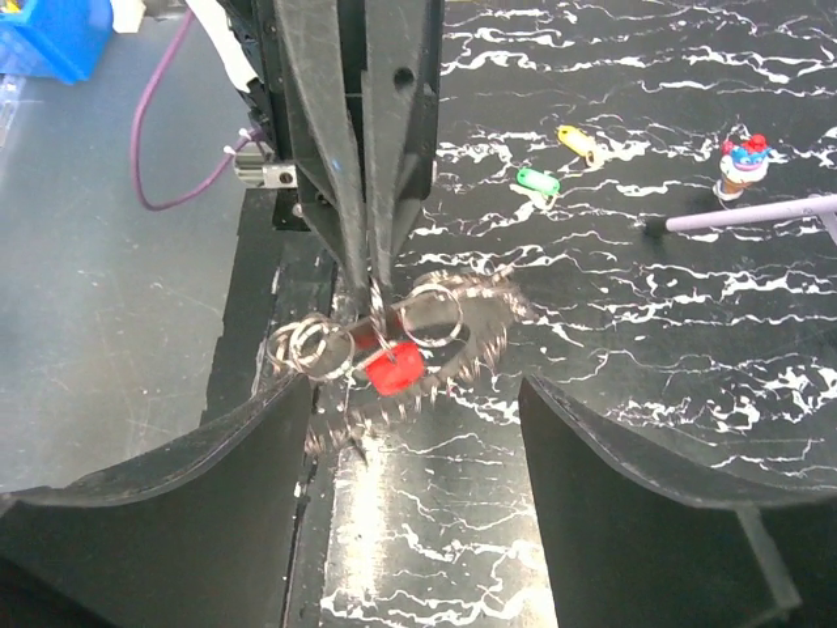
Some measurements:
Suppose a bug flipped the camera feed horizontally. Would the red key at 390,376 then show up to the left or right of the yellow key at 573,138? right
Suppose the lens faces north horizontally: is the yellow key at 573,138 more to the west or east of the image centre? east
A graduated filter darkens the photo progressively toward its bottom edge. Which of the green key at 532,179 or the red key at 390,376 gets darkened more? the red key
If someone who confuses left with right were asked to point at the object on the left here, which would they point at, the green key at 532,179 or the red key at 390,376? the green key
